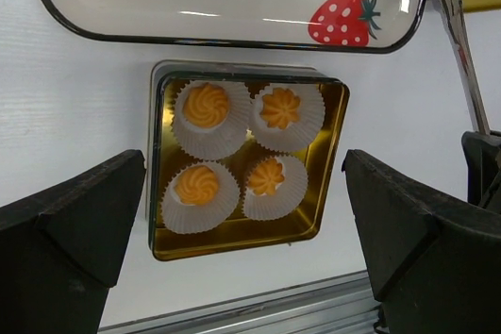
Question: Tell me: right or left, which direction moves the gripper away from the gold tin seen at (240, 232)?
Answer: right

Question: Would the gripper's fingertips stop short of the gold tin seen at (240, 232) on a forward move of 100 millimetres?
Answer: nope

